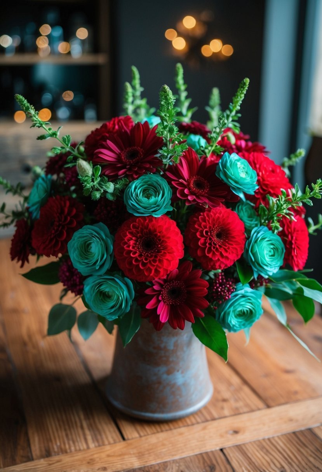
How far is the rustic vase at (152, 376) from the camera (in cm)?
81.6
